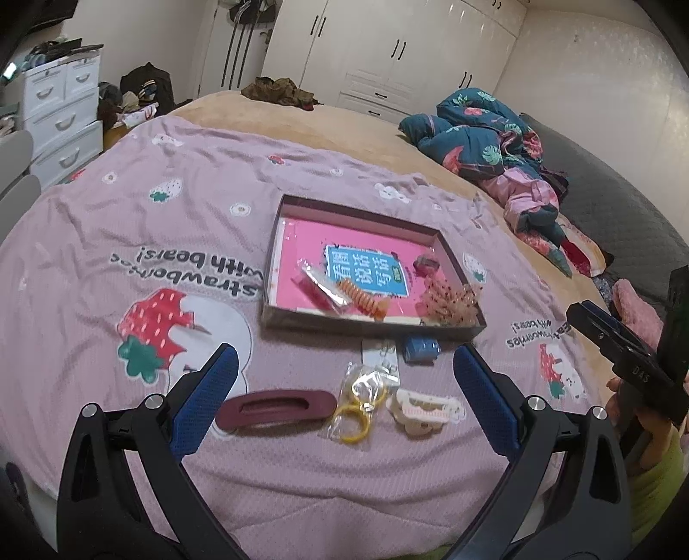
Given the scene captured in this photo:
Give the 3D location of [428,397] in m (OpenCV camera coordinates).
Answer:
(0.088, 0.128, 0.245)

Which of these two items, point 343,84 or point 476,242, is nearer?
point 476,242

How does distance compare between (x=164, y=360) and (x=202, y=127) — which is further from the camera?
(x=202, y=127)

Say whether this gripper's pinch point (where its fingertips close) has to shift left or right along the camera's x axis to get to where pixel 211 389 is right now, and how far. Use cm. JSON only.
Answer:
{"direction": "left", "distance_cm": 4.9}

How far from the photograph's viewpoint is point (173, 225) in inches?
12.77

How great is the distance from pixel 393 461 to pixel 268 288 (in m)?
0.220

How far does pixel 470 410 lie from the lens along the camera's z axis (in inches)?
10.59

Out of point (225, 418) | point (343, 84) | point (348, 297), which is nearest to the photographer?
point (225, 418)

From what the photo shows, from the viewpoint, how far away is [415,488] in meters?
0.184

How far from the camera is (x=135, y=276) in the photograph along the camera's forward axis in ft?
0.824

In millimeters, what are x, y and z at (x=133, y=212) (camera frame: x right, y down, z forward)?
(-327, -96, 307)

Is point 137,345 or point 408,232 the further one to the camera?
point 408,232

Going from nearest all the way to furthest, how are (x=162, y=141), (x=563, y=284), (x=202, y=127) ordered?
(x=162, y=141) < (x=202, y=127) < (x=563, y=284)

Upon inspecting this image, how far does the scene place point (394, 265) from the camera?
16.61 inches

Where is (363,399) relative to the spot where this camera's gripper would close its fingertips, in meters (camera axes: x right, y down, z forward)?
(0.019, 0.084, 0.103)

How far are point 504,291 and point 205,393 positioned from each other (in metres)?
0.544

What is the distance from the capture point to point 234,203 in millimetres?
406

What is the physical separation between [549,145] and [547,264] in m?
1.420

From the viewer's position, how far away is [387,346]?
0.993 feet

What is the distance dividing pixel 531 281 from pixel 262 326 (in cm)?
62.1

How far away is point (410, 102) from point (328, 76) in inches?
34.57

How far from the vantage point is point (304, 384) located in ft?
0.796

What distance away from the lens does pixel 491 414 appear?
0.240ft

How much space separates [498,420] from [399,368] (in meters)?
0.236

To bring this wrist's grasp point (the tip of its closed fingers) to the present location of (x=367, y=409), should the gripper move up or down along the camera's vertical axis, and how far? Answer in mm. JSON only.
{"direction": "down", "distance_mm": 94}

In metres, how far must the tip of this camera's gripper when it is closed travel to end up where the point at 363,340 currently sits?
0.184

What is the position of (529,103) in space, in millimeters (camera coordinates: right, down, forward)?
(1790, -1651, 1674)
